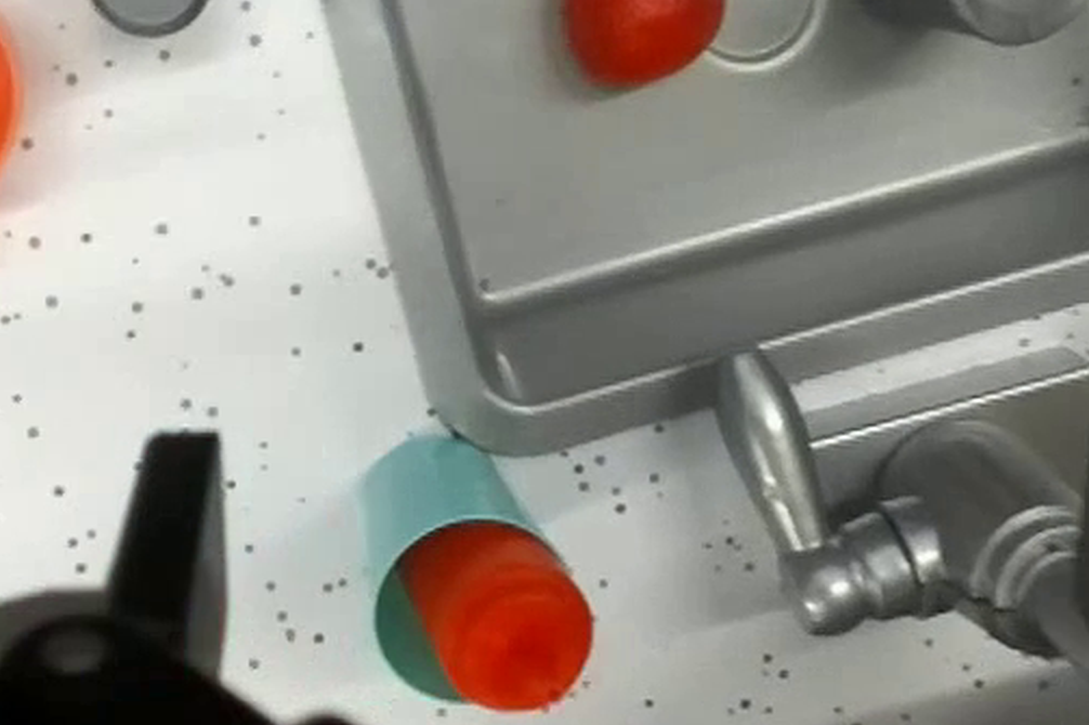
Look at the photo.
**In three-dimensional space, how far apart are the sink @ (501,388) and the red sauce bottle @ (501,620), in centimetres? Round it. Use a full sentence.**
The segment joining the sink @ (501,388) and the red sauce bottle @ (501,620) has a length of 9 cm.

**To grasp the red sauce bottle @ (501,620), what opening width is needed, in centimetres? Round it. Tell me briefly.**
The width of the red sauce bottle @ (501,620) is 3 cm.

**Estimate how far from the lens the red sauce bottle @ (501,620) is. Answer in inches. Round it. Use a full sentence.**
From the viewpoint of this photo, the red sauce bottle @ (501,620) is 13 in away.

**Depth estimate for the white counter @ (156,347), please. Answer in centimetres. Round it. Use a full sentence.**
In this image, the depth of the white counter @ (156,347) is roughly 41 cm.

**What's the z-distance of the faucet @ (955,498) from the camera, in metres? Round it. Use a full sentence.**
The camera sees the faucet @ (955,498) at a depth of 0.39 m.

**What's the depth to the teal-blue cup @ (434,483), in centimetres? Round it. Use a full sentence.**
Along the camera's viewing axis, the teal-blue cup @ (434,483) is 40 cm out.

